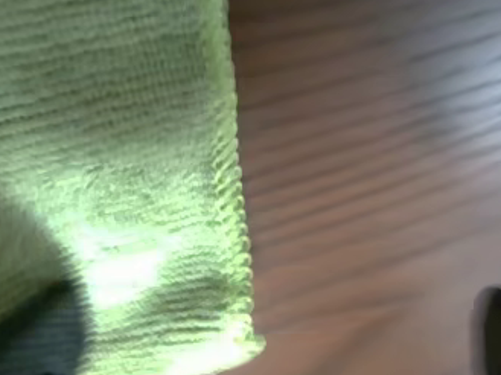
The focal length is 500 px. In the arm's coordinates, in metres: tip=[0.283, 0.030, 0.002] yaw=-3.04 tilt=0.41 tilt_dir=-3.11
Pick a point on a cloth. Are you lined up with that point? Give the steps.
Cloth: pixel (15, 157)
Spot straight below the gripper: (243, 270)
Gap right in the picture ≈ -0.039 m
Gap up in the picture ≈ 0.034 m
Picture right, in the arm's axes = (cos(yaw), sin(yaw)) = (cos(-3.04), sin(-3.04)) = (-0.995, -0.101)
Picture up, in the arm's axes = (-sin(yaw), cos(yaw)) = (0.101, -0.995)
Move = gap right * picture right + gap up * picture up = -0.039 * (-0.995, -0.101) + 0.034 * (0.101, -0.995) = (0.042, -0.030) m
Target = tip + move = (0.283, 0.030) + (0.042, -0.030) = (0.325, 0.000) m
Distance to move = sqrt(0.042^2 + (-0.030)^2) = 0.052 m
Lined up (within 0.02 m)? 0.052 >= 0.02, so no
